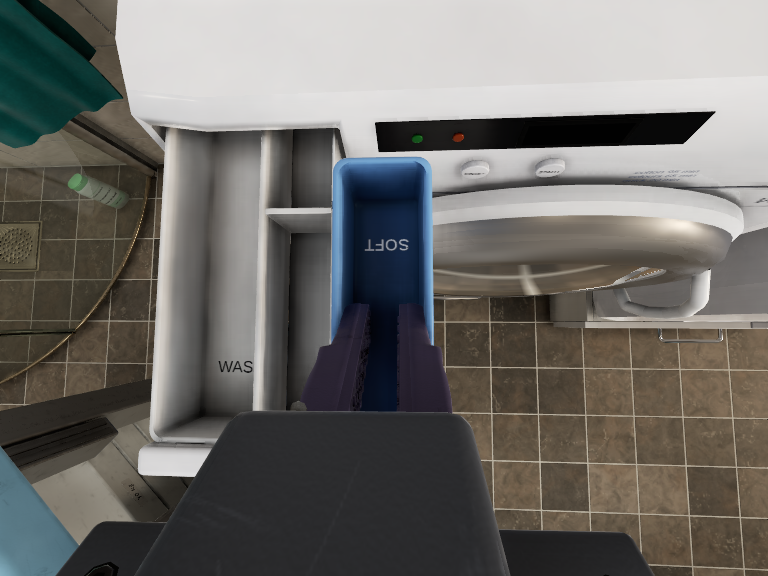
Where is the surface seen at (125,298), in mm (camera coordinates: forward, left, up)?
(1386, 933, -38)

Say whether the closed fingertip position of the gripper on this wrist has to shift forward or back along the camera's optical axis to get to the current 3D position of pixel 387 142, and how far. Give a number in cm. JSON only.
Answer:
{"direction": "forward", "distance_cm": 7.4}

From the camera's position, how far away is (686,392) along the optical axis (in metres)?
1.230

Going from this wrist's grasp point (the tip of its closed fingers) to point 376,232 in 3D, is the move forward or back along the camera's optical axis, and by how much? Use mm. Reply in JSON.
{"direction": "forward", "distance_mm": 28}

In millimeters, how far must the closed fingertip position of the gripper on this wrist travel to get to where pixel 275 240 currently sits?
125

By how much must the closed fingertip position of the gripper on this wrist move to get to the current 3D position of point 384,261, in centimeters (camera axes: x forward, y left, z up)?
(2.7, 0.0, 2.8)

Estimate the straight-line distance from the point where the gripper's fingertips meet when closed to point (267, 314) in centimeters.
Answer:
10.6

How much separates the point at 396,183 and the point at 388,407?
107 millimetres

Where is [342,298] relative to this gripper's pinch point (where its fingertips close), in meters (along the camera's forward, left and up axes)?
(-0.012, 0.017, 0.010)

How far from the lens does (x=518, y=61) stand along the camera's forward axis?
0.210 metres

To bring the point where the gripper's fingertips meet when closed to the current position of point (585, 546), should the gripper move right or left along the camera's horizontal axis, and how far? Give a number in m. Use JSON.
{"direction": "right", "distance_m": 0.028}

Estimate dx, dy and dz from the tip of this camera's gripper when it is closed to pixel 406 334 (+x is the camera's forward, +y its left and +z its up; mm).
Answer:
(-30, -8, -2)

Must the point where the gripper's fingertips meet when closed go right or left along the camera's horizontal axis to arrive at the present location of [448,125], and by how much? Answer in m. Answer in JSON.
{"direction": "right", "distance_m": 0.038}

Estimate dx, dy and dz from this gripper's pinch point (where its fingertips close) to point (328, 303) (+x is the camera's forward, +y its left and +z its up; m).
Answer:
(0.116, 0.041, 0.003)

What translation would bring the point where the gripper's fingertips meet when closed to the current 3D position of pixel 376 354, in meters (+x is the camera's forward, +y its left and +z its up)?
(0.023, 0.004, -0.019)

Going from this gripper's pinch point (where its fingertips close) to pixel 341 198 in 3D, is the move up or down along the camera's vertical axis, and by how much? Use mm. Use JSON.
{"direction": "up", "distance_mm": 50}

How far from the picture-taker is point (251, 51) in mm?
221

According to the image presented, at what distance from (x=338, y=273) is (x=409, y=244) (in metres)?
0.058

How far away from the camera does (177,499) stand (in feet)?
2.639

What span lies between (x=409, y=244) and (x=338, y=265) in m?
0.057
